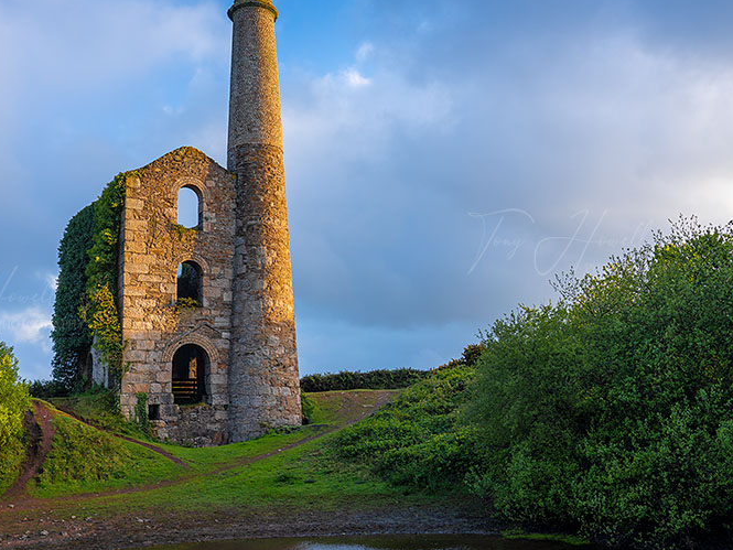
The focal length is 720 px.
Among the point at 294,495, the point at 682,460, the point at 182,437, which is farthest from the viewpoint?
the point at 182,437

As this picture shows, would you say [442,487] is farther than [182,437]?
No

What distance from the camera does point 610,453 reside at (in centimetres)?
1676

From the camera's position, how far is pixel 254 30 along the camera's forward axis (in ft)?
117

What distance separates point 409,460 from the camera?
23031mm

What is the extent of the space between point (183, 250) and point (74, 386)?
9.19m

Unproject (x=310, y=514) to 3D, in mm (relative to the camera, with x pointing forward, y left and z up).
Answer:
(20116, 1588, -6686)

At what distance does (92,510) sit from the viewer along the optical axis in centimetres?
1954

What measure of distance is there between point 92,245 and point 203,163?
6.71 metres

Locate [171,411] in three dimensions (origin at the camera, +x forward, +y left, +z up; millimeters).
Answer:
(31704, 8690, -6073)

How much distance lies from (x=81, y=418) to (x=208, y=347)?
6.59 meters

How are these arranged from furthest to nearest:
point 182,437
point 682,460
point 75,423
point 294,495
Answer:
point 182,437 > point 75,423 > point 294,495 > point 682,460

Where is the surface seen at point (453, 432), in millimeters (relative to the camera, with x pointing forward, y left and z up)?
(24808, -2951, -5386)

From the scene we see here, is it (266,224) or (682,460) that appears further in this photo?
(266,224)

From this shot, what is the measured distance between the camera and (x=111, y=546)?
55.5ft

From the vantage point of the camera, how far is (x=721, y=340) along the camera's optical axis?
55.3 feet

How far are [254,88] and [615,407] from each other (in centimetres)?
2464

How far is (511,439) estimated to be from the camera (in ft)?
63.2

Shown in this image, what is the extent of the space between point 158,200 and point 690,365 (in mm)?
24413

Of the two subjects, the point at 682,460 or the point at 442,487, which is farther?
the point at 442,487

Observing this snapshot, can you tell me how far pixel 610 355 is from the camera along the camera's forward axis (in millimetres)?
17492

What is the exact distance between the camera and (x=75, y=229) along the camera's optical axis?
37757mm

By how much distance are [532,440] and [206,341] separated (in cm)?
1907
